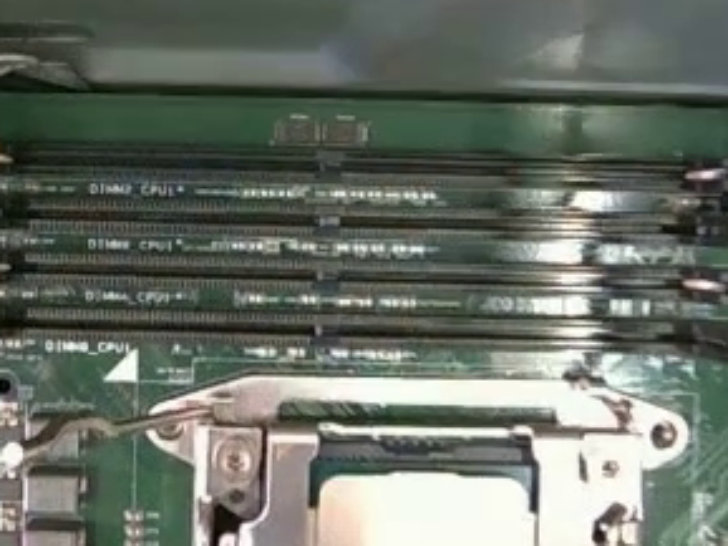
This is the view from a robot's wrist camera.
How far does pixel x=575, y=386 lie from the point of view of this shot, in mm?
Estimated at 198 mm.

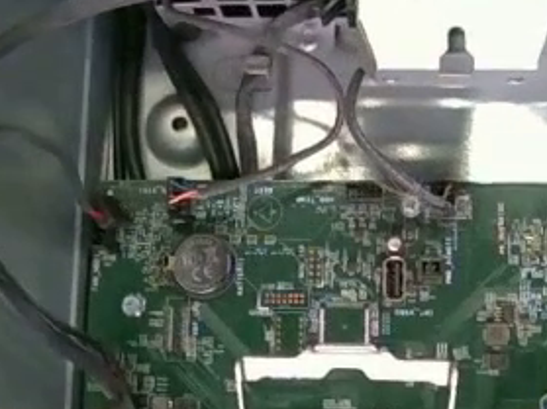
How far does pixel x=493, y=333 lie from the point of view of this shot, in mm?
Estimated at 250 mm.

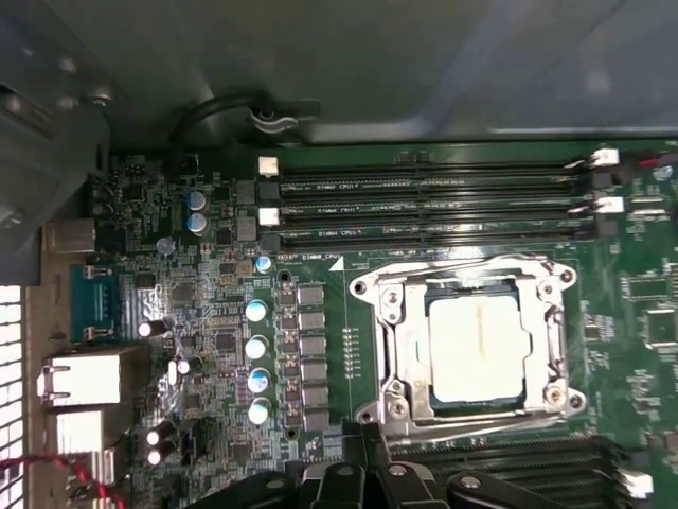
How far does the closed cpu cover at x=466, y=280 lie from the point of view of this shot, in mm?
Estimated at 182 mm.

